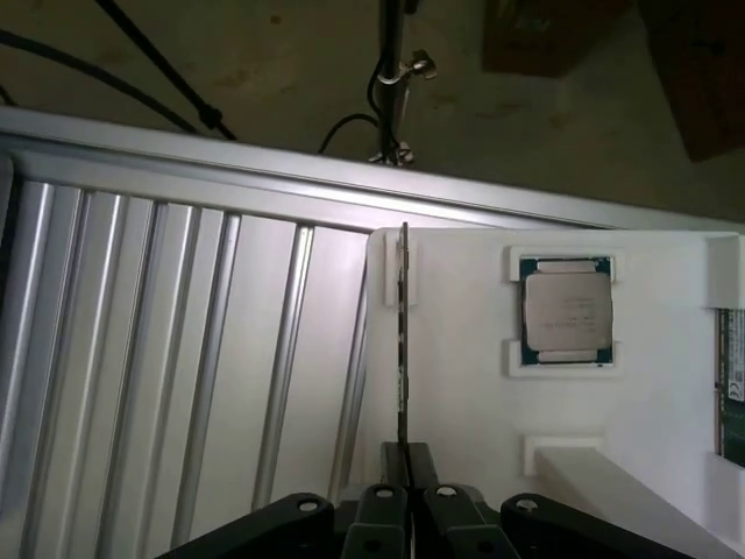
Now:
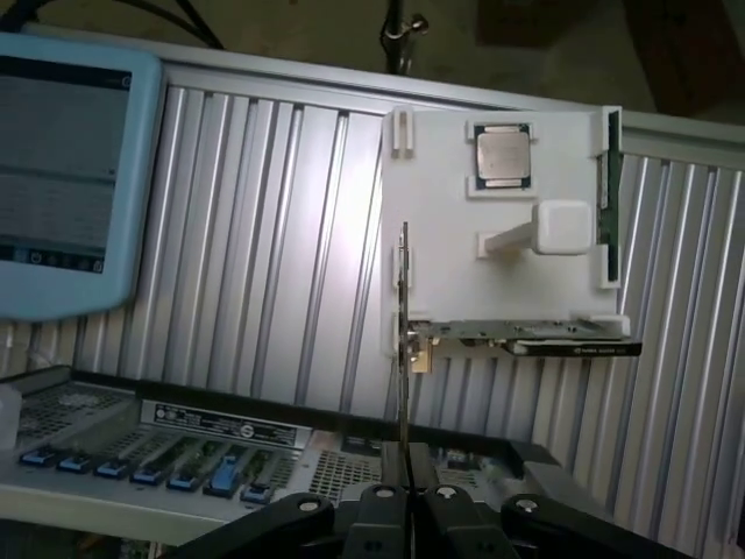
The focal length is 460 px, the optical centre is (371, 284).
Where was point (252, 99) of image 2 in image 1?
[158, 201]
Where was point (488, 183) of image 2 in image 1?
[542, 356]
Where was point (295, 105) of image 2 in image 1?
[227, 211]
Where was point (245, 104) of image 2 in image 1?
[147, 208]
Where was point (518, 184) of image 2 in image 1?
[592, 358]
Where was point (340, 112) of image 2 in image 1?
[300, 224]
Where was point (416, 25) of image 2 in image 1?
[417, 65]
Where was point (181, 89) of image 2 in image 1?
[44, 183]
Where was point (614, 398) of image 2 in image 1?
out of view
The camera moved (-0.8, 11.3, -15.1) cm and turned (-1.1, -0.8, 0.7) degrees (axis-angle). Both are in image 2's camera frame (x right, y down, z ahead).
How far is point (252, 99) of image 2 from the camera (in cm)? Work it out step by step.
In image 1: (158, 201)
Lens distortion: small
With the camera's turn undone = (158, 201) rotated by (1.1, 0.8, -0.7) degrees = (164, 195)
Parallax in y = 195 - 99 = 96 px
Pixels from centre = 195 - 284 = -89 px
Depth = (focal length * move down - pixels from centre * move ahead) / parallax = (460 * 11.3 - (-89) * (-15.1)) / 96 = (5198 - 1343.9) / 96 = 3854.1 / 96 = 40.1 cm
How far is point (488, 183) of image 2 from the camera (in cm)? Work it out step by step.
In image 1: (542, 356)
Lens distortion: small
With the camera's turn undone = (542, 356) rotated by (1.1, 0.8, -0.7) degrees = (550, 345)
Parallax in y = 345 - 183 = 162 px
Pixels from centre = 345 - 284 = 61 px
Depth = (focal length * move down - pixels from centre * move ahead) / parallax = (460 * 11.3 - 61 * (-15.1)) / 162 = (5198 - (-921.1)) / 162 = 6119.1 / 162 = 37.8 cm
